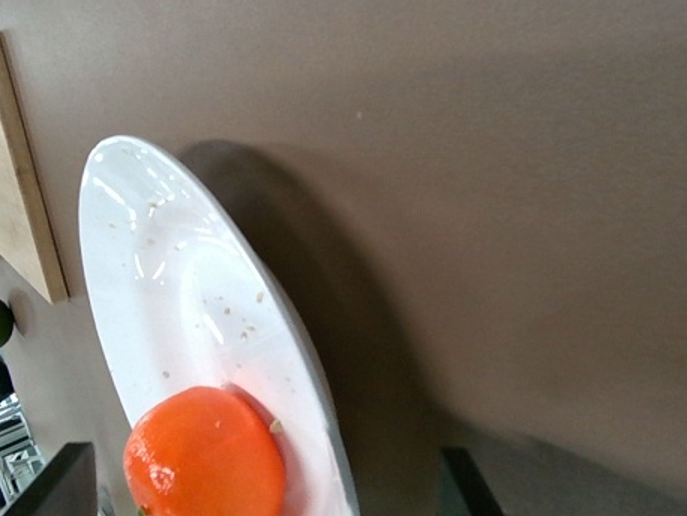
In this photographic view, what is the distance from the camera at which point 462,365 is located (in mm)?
161

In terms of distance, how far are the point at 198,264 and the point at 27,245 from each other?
0.343m

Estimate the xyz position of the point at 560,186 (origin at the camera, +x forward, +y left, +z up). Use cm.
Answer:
(12.4, -4.5, 1.5)

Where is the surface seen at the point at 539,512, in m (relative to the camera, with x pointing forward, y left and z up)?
(0.156, -0.051, -0.067)

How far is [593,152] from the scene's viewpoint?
0.116 meters

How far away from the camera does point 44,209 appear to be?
1.574 ft

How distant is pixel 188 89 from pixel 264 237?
0.228 feet

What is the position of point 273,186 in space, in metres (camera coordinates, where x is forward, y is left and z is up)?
(0.204, 0.025, 0.025)

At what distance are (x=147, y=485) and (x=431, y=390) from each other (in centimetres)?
12.8

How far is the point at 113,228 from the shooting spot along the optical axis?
26.8cm

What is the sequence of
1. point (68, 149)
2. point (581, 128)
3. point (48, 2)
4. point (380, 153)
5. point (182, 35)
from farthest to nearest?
1. point (68, 149)
2. point (48, 2)
3. point (182, 35)
4. point (380, 153)
5. point (581, 128)

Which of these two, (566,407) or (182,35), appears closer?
(566,407)

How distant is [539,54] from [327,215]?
8.5 centimetres

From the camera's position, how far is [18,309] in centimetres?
77.1

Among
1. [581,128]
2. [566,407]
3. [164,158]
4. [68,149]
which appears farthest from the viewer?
[68,149]

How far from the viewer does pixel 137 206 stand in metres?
0.248

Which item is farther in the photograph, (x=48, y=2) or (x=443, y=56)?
(x=48, y=2)

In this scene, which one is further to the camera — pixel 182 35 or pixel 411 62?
pixel 182 35

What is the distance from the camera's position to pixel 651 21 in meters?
0.102

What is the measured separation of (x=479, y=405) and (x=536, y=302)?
0.129 ft

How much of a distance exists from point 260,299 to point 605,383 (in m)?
0.129

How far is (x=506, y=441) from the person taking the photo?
0.516ft

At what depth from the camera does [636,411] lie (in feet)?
0.415
